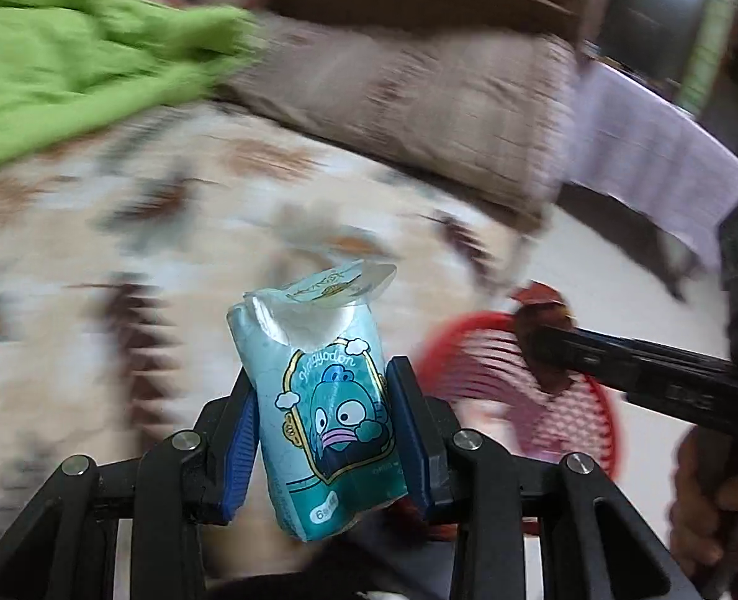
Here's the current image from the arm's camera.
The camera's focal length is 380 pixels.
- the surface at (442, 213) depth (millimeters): 463
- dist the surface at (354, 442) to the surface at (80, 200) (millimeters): 407
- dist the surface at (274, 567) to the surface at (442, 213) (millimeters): 414
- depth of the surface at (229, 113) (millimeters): 541
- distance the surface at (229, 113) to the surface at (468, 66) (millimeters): 396
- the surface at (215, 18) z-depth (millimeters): 469
